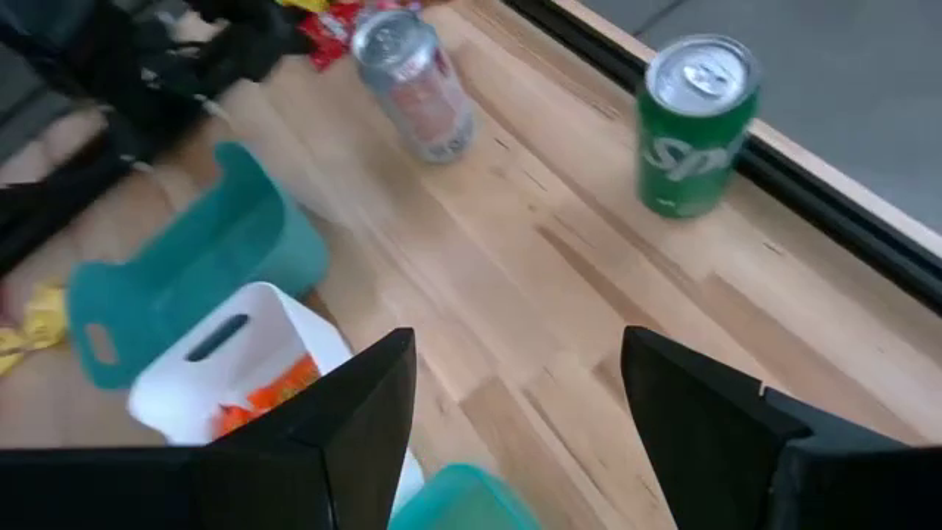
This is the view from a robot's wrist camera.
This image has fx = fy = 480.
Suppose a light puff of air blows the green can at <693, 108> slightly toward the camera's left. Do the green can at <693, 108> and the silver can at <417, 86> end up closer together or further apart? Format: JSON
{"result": "closer together"}

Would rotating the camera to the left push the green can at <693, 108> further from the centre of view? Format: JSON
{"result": "yes"}

